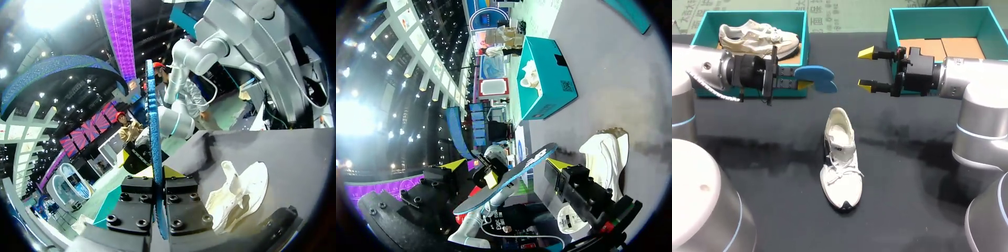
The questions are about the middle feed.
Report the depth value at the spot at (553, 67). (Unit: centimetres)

33.5cm.

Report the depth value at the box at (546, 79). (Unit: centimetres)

32.0cm.

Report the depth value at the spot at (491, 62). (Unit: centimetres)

751.3cm.

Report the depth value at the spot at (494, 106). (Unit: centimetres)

808.6cm.

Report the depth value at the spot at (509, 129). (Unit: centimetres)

768.7cm.

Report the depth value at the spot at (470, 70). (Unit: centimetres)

840.3cm.

